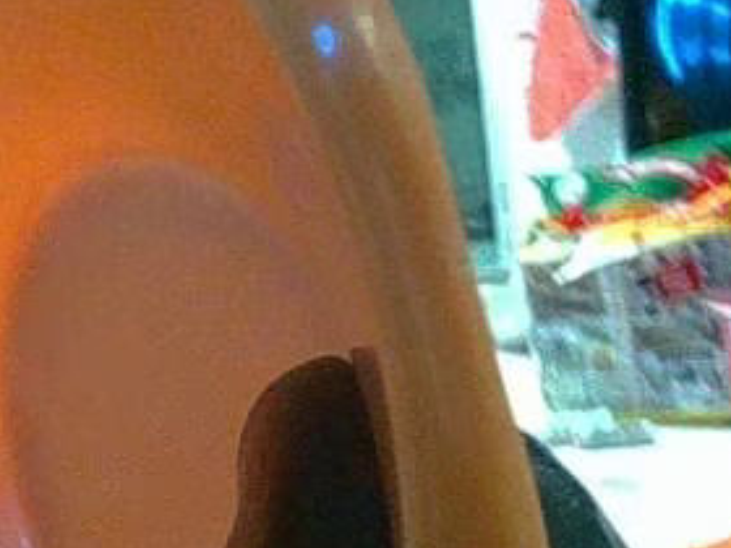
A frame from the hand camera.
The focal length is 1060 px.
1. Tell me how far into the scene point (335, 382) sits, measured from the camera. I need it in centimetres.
approx. 8.4 centimetres
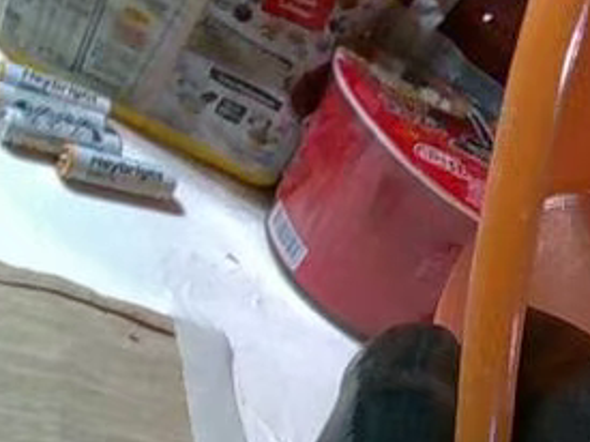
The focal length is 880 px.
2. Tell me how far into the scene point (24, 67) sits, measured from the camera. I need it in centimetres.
approx. 40.4 centimetres
